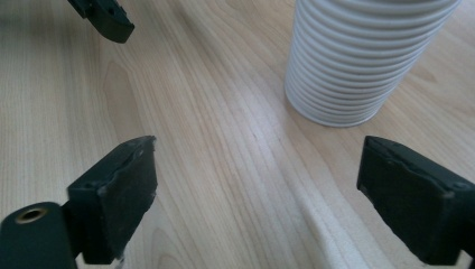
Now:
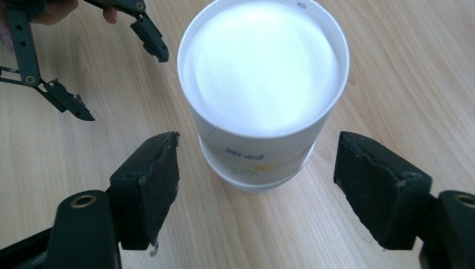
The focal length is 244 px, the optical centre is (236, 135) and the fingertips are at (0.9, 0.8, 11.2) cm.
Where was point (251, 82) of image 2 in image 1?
out of view
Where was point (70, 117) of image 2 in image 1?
[79, 71]
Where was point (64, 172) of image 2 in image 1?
[65, 129]
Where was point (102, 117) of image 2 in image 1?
[122, 66]
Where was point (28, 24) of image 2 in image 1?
out of view
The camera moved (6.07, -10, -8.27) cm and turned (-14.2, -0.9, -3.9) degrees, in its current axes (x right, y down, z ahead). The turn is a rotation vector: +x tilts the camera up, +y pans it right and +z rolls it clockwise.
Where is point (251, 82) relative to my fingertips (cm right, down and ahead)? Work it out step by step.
Match in image 1: out of view, so can't triangulate
Estimated depth ≈ 10.0 cm
Right of the camera = (x - centre x) × depth / focal length = (251 - 236) × 10.0 / 244 = 0.6 cm
Down from the camera = (y - centre y) × depth / focal length = (82 - 135) × 10.0 / 244 = -2.2 cm
Offset = (right, down, depth) - fingertips = (0.6, -2.2, 10.0) - (0.9, 0.8, 11.2) = (-0.3, -3.0, -1.2) cm
Would closing now pinch that exact spot? no
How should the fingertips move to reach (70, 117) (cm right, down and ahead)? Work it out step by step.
Match in image 1: (79, 71)
Lens distortion: small
Corrected for the turn = (79, 71) rotated by (14.2, 0.9, 3.9) degrees = (75, -11)
Disparity in y = -11 - 117 = -128 px
Pixels from centre = -11 - 135 = -146 px
Depth = (focal length × move down - pixels from centre × move ahead) / disparity = (244 × (-10) - (-146) × (-8.27)) / (-128) = (-2440 - 1207.42) / (-128) = -3647.42 / (-128) = 28.5 cm
Right of the camera ≈ -19.6 cm
Down from the camera ≈ -2.1 cm
Offset = (right, down, depth) - fingertips = (-19.6, -2.1, 28.5) - (0.9, 0.8, 11.2) = (-20.5, -2.9, 17.3) cm
Would closing now pinch that exact spot? no
